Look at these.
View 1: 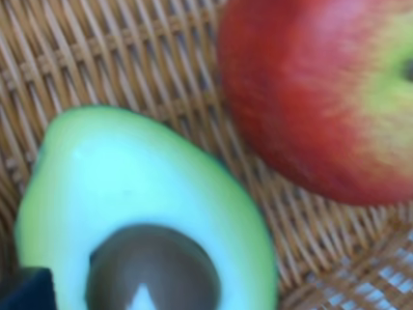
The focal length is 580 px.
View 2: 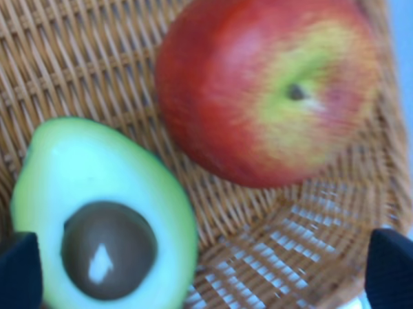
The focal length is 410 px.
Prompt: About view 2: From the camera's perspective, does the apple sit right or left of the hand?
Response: right

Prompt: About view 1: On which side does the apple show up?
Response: right

